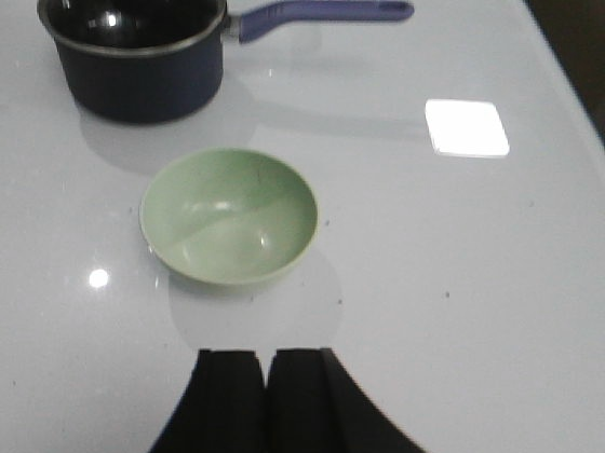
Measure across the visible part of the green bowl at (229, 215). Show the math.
Real size ≈ 13.4 cm
Edges: (139, 217), (317, 217)
Size in the image = 317 − 139 = 178 px
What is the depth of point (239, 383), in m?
0.10
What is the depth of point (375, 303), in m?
0.43
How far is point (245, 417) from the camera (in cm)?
8.9
